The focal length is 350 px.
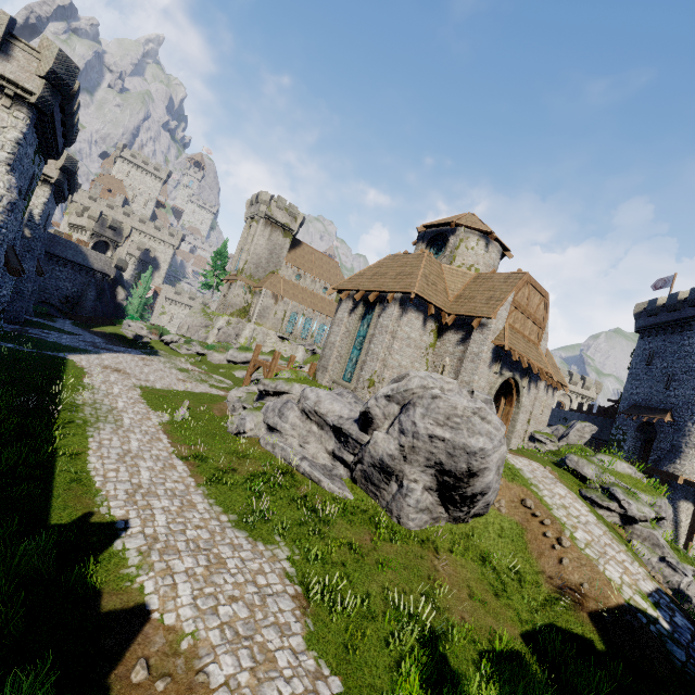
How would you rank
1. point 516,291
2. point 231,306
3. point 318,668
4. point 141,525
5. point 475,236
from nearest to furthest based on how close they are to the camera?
point 318,668, point 141,525, point 516,291, point 475,236, point 231,306

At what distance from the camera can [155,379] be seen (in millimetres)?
26359

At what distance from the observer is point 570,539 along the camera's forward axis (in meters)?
11.9

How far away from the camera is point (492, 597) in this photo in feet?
34.2

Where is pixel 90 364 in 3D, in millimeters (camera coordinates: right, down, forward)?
(-18095, 1186, 24484)

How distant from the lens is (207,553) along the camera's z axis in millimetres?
8773

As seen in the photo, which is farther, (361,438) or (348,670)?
(361,438)

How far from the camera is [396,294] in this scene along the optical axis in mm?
17938

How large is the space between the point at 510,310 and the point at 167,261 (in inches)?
3188

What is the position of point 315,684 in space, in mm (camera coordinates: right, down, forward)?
(-581, 6118, 6305)

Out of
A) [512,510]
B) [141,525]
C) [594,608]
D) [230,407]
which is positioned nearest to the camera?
[141,525]

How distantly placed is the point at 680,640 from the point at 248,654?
37.2ft

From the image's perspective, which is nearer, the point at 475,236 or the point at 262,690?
the point at 262,690

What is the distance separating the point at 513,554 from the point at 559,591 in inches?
61.0

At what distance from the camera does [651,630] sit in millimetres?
9312

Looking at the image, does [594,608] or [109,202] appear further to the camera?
[109,202]

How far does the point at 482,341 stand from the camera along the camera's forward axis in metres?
16.9

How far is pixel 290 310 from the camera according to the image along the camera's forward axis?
56.9m

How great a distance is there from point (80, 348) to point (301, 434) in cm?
2586

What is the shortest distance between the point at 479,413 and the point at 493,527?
4639mm

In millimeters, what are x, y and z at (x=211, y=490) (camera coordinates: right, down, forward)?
(-4728, 4954, 12055)

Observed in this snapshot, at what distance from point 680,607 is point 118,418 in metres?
22.0

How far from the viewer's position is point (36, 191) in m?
33.5
